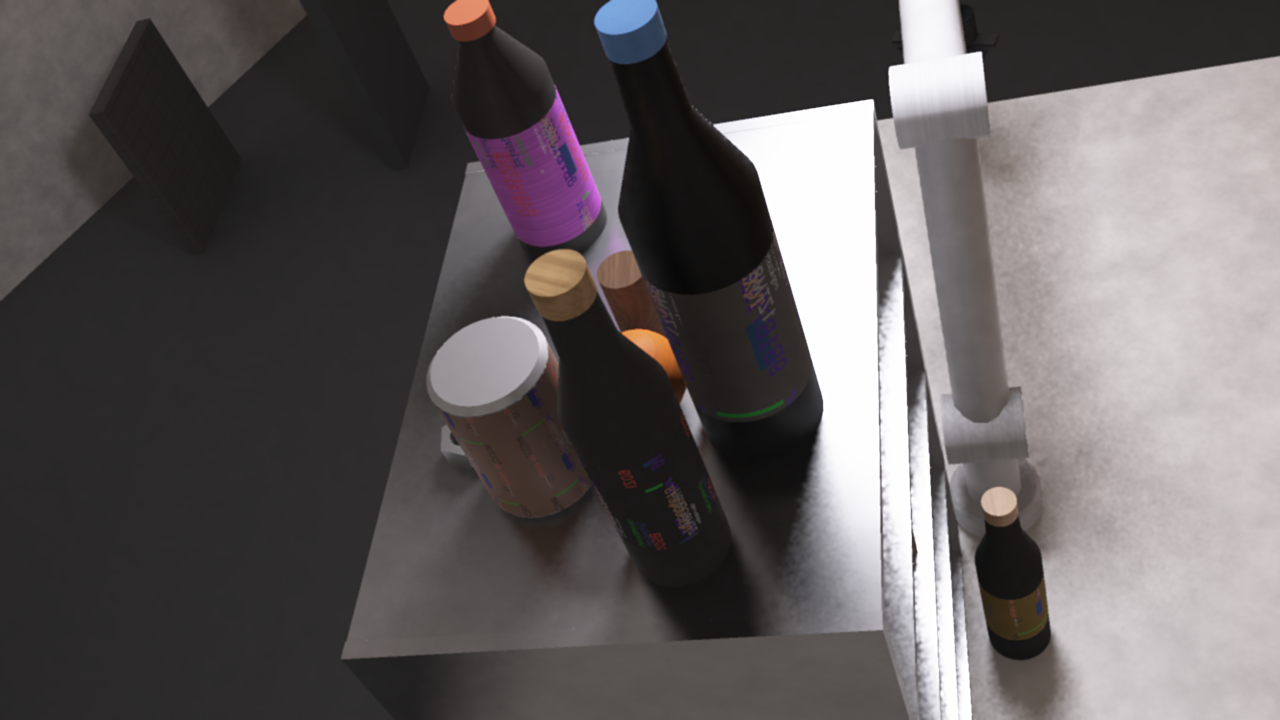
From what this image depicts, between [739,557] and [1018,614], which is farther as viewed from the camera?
[1018,614]

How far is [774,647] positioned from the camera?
0.766 m

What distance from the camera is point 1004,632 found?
4.346 feet

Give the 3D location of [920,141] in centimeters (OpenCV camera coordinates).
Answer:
(24.0, -18.7, 119.5)

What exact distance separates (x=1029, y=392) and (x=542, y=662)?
0.910 metres

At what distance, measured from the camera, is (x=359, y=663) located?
32.59 inches

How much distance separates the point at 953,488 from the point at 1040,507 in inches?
3.54

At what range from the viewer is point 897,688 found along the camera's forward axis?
2.587ft

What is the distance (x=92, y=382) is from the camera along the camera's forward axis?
3197 millimetres

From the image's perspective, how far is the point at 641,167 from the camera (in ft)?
2.261

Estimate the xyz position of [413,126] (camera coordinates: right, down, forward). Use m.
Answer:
(-0.560, -0.577, 3.447)

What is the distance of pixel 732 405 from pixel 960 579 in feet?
2.325

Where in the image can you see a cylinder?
[628,294]

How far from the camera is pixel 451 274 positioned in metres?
1.023

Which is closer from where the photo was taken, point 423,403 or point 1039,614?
point 423,403

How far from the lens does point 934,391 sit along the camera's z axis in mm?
1596

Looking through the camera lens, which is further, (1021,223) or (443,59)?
(443,59)

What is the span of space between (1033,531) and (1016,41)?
189.4 cm
